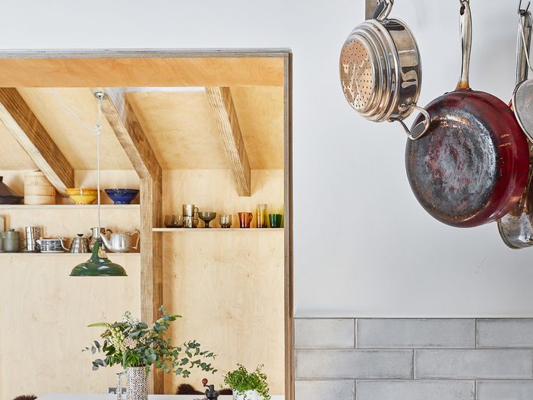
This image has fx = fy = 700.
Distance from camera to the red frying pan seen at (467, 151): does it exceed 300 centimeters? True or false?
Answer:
false
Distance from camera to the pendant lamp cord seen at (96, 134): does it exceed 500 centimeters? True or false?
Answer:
false
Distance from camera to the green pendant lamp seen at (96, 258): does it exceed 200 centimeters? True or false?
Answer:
true
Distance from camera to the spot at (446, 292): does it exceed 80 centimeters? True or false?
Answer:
true
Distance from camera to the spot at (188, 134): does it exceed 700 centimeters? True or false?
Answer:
false
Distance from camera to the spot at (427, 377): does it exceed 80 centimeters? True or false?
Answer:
true
